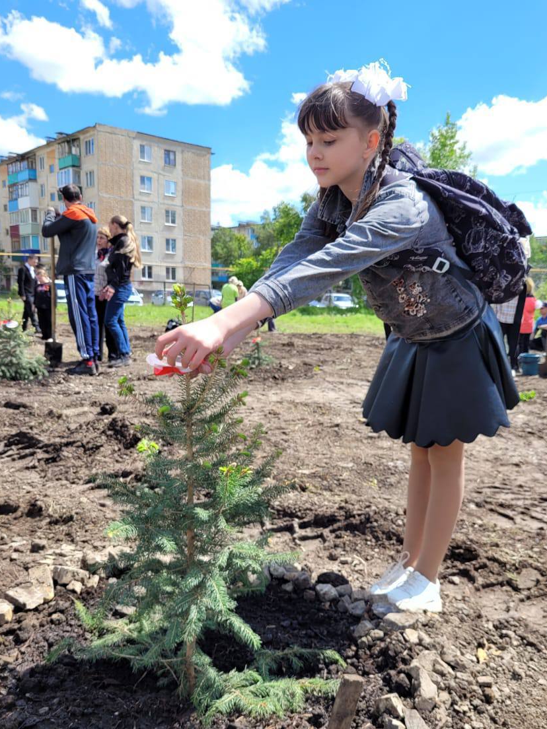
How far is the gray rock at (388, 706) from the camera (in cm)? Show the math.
Opposite edges: (375, 707), (404, 707)
Real size ≈ 8.7 cm
Size in the image = 404 − 375 = 29 px
Focal length ≈ 580 px
Depth = focal length × real size / size in the image = 580 × 8.7 / 29 = 174.0 cm
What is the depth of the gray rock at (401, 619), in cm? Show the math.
Opposite edges: (381, 619), (417, 623)
Real size ≈ 13.6 cm
Size in the image = √((417 − 381)² + (623 − 619)²) = 36 px
Depth = focal length × real size / size in the image = 580 × 13.6 / 36 = 219.1 cm
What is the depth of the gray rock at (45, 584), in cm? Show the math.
Opposite edges: (40, 564), (46, 602)
Real size ≈ 16.1 cm
Size in the image = √((46 − 40)² + (602 − 564)²) = 38 px
Depth = focal length × real size / size in the image = 580 × 16.1 / 38 = 245.7 cm
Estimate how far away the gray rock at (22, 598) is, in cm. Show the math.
Opposite edges: (5, 596), (44, 596)
Real size ≈ 14.9 cm
Size in the image = 44 − 5 = 39 px
Depth = focal length × real size / size in the image = 580 × 14.9 / 39 = 221.6 cm
